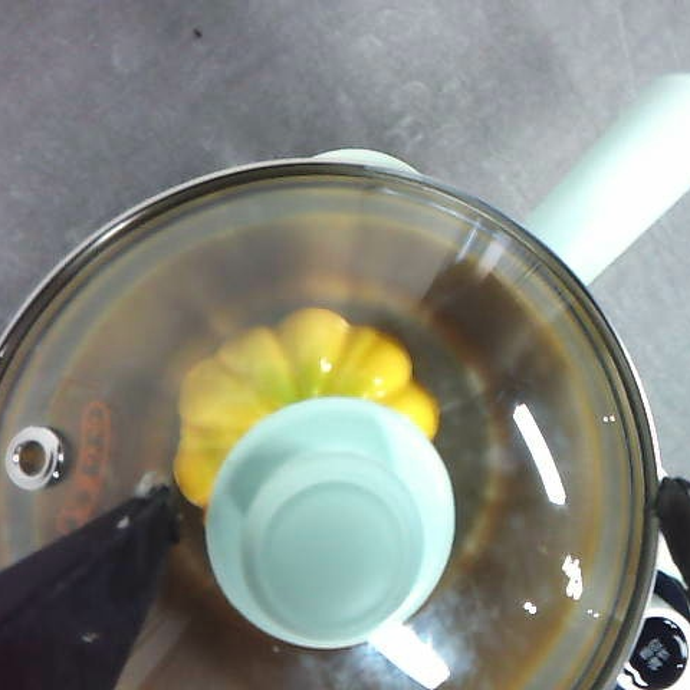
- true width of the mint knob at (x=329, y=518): 45 mm
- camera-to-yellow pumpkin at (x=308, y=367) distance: 150 mm
